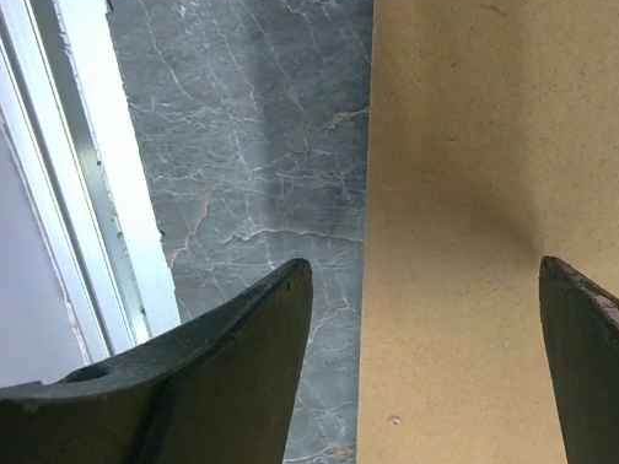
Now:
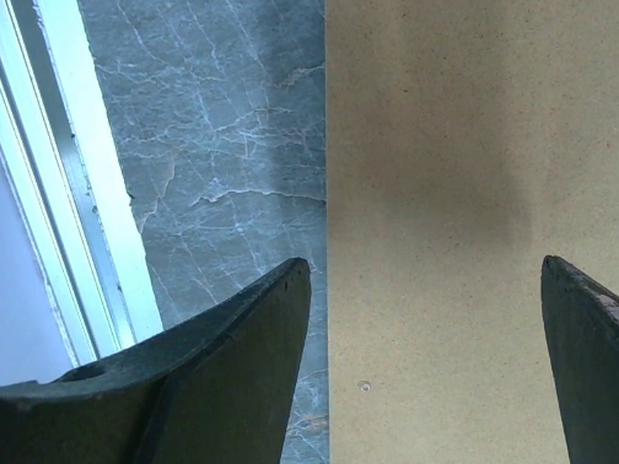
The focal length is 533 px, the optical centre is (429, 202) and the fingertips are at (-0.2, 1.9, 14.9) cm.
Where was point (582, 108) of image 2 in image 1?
out of view
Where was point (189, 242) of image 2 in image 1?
[220, 278]
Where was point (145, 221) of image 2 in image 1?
[175, 257]
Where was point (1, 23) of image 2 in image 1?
[28, 51]
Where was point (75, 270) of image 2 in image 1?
[97, 290]
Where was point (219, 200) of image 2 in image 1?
[252, 239]
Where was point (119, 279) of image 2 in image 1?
[144, 304]
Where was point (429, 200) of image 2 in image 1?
[469, 246]
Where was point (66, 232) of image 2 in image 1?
[90, 254]
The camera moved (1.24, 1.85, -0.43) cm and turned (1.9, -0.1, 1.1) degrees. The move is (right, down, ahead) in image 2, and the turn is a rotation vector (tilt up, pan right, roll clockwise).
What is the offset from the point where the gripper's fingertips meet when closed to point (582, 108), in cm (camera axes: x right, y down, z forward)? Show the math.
Match in image 1: out of view, so can't triangulate
Depth: about 14.7 cm
Right of the camera = (x - centre x) * depth / focal length = (582 - 429) * 14.7 / 533 = 4.2 cm
Down from the camera = (y - centre y) * depth / focal length = (108 - 202) * 14.7 / 533 = -2.6 cm
From the fingertips = (right, down, depth) - fingertips = (4.2, -2.6, 14.7) - (-0.2, 1.9, 14.9) = (4.4, -4.5, -0.2) cm
Between the fingers? no
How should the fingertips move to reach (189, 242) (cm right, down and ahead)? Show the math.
Match in image 1: (220, 278)
Lens distortion: small
With the camera's turn undone = (220, 278) rotated by (-1.9, 0.1, -1.1) degrees = (222, 300)
Parallax in y = 300 - 242 = 58 px
Pixels from centre = 300 - 202 = 98 px
Depth = (focal length * move down - pixels from centre * move ahead) / parallax = (533 * 1.85 - 98 * (-0.43)) / 58 = (986.05 - (-42.14)) / 58 = 1028.19 / 58 = 17.7 cm
Right of the camera = (x - centre x) * depth / focal length = (189 - 429) * 17.7 / 533 = -8.0 cm
Down from the camera = (y - centre y) * depth / focal length = (242 - 202) * 17.7 / 533 = 1.3 cm
From the fingertips = (right, down, depth) - fingertips = (-8.0, 1.3, 17.7) - (-0.2, 1.9, 14.9) = (-7.8, -0.6, 2.8) cm
Between the fingers? no
